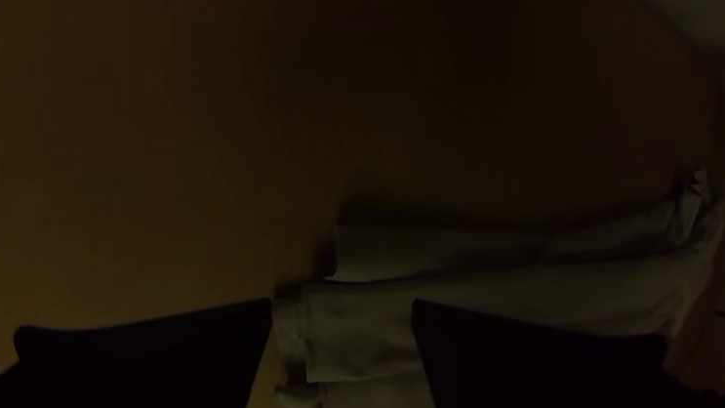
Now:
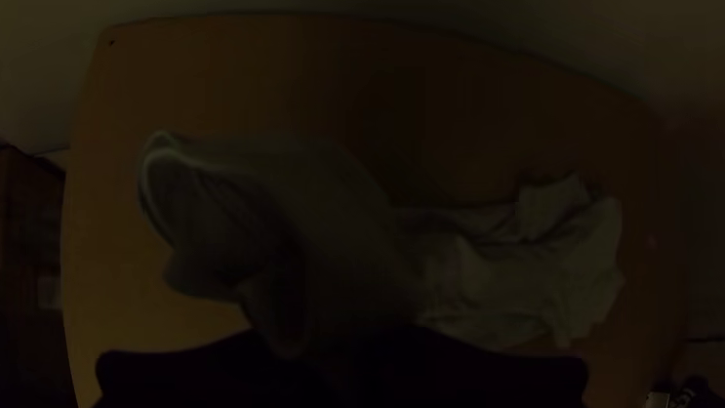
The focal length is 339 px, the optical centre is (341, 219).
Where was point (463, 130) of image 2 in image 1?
[530, 89]
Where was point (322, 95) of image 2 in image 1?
[273, 29]
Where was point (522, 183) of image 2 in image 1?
[601, 179]
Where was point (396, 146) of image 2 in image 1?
[416, 126]
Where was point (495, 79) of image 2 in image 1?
[575, 3]
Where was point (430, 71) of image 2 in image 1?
out of view
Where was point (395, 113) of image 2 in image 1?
[417, 58]
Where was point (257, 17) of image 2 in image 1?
out of view
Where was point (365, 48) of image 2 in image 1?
out of view
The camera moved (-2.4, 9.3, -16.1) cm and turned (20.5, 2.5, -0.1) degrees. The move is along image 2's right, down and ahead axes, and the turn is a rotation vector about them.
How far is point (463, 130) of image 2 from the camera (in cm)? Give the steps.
In image 1: (530, 89)
Lens distortion: too large to triangulate
Depth by eye: about 38.2 cm
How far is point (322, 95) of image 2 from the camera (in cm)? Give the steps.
In image 1: (273, 29)
Lens distortion: too large to triangulate
Depth by eye: about 35.0 cm
